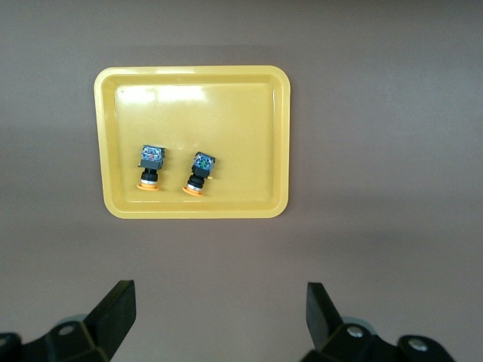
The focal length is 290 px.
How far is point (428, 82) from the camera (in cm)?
51.5
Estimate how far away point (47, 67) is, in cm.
51.6
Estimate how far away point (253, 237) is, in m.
0.567
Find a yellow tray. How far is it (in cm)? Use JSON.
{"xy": [223, 112], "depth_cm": 52.8}
